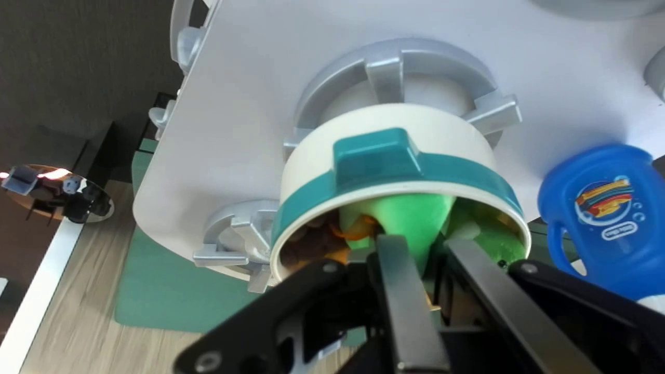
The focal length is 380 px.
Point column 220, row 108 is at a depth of 23.2 centimetres.
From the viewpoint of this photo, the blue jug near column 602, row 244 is 23.0 centimetres away.
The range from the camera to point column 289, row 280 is 11.0 centimetres.
